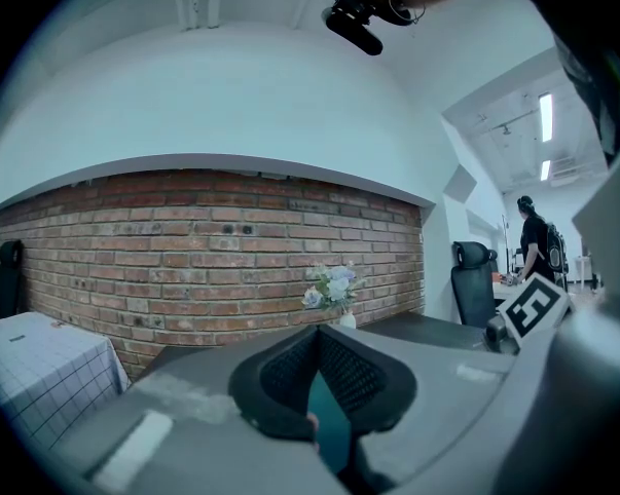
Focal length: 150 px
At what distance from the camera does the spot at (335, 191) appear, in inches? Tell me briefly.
The spot at (335, 191) is at a depth of 27 inches.
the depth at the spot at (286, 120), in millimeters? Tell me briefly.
From where the picture was taken, the spot at (286, 120) is about 479 millimeters away.
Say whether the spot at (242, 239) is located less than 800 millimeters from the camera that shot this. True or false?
True
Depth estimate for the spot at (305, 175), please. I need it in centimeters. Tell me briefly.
The spot at (305, 175) lies at roughly 57 centimeters from the camera.
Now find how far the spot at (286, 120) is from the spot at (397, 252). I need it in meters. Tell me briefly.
From the spot at (397, 252) to the spot at (286, 120) it is 0.83 meters.
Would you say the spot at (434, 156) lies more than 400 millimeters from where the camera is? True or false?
True
